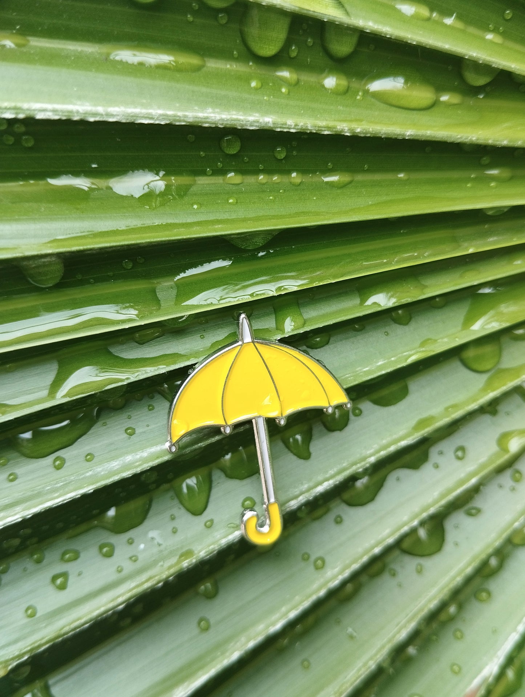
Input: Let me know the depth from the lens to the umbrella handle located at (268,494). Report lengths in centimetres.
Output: ~6.4 cm
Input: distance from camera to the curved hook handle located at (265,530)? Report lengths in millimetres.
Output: ~64 mm
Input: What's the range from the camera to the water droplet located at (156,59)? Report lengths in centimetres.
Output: ~5.1 cm
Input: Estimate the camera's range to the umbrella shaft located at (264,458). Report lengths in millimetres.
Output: ~65 mm
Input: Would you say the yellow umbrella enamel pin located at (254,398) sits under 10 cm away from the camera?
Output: Yes
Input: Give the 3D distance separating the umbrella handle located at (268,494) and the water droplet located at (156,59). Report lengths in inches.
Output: ~2.1 in
